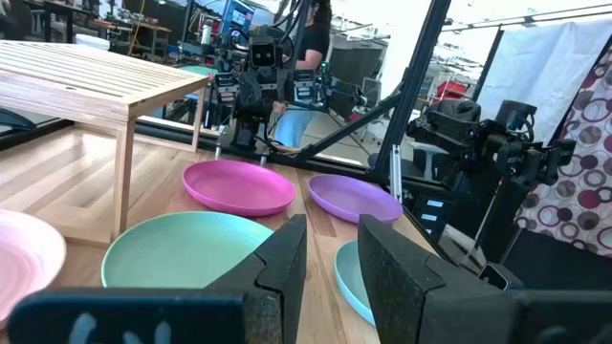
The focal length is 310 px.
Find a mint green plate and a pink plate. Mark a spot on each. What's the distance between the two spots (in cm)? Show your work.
Mint green plate: at (184, 247), depth ~ 37.7 cm
Pink plate: at (234, 186), depth ~ 58.3 cm
Difference in the image plane ~ 6.8 cm
Depth difference = 58.3 - 37.7 = 20.6 cm
Straight-line distance = sqrt(difference in the image plane**2 + depth difference**2) = sqrt(6.8**2 + 20.6**2) = 21.7 cm
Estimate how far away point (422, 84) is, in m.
0.730
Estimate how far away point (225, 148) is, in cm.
73.4
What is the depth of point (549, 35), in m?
1.981
